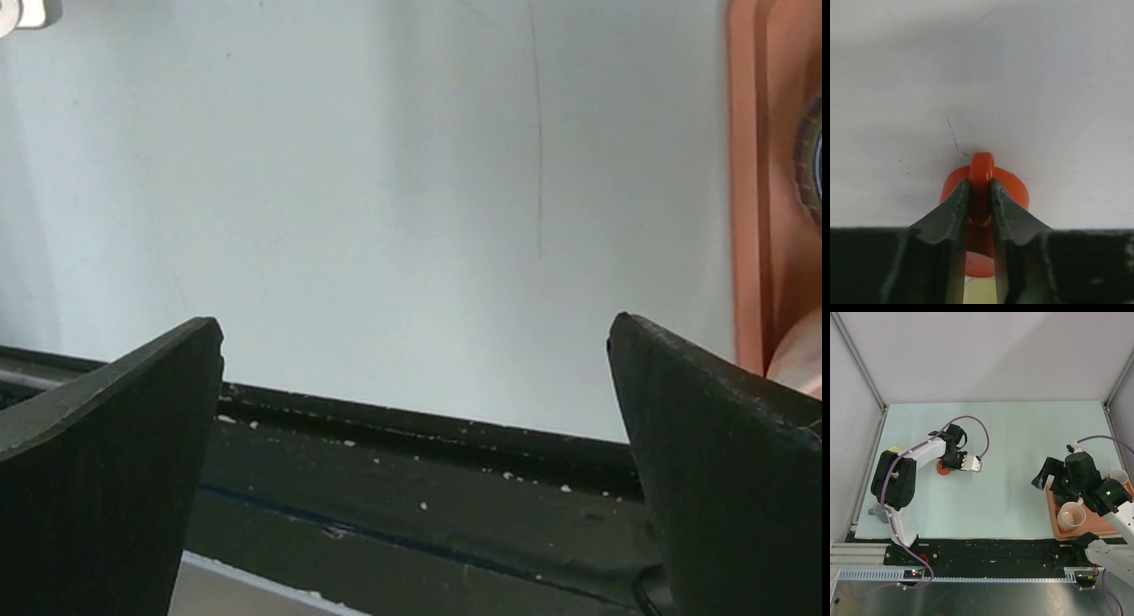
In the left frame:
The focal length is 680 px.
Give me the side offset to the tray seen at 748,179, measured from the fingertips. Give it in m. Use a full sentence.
The side offset from the fingertips to the tray seen at 748,179 works out to 0.126 m to the right.

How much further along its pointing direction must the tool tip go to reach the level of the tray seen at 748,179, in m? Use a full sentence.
The axial distance from the jaws to the tray seen at 748,179 is 0.100 m.

